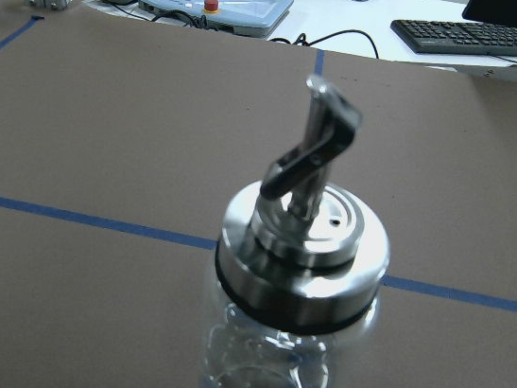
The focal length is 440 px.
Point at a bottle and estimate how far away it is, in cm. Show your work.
Position in the image: (299, 262)
Edge pixels: (219, 243), (380, 278)
Size in pixels = sqrt((380 - 219)^2 + (278 - 243)^2) = 165 px
Physical size ≈ 4.8 cm
Distance = focal length * physical size / size in pixels = 440 * 4.8 / 165 = 12.8 cm
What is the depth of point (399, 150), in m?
0.462
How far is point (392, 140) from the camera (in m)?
0.474
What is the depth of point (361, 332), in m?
0.140
